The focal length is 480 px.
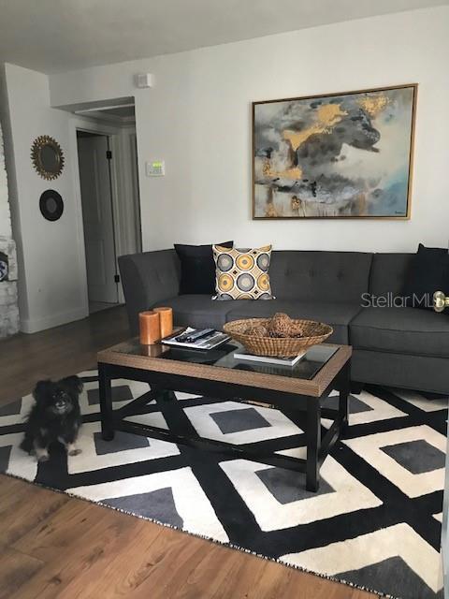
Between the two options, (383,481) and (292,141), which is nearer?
(383,481)

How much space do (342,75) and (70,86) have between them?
254 centimetres

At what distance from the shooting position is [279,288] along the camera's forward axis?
354cm

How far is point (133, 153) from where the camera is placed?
219 inches

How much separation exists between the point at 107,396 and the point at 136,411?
1.34 ft

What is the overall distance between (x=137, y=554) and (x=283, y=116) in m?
3.19

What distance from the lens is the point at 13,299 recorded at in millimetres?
4477

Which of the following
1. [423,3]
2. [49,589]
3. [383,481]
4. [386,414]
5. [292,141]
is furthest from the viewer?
[292,141]

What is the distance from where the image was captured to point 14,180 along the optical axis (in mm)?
4367

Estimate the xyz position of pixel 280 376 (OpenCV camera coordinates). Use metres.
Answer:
(0.21, 0.30, 1.86)

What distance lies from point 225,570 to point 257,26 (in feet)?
11.3

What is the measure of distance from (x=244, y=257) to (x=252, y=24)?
1.67m

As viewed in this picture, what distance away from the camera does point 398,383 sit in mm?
2705

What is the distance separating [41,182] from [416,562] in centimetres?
435

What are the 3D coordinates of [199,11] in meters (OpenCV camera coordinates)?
(-0.16, -1.91, 3.20)

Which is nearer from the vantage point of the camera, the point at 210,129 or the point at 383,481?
the point at 383,481

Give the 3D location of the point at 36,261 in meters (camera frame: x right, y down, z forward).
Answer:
(-1.80, -0.36, 4.62)

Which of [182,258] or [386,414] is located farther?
[182,258]

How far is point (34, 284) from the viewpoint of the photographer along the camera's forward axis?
15.1 ft

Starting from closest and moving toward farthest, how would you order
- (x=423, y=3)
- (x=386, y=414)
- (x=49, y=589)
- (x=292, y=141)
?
(x=49, y=589) → (x=386, y=414) → (x=423, y=3) → (x=292, y=141)

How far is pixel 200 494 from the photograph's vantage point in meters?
1.88

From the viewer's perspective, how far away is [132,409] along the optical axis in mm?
2512

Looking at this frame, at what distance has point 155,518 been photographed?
5.71 feet
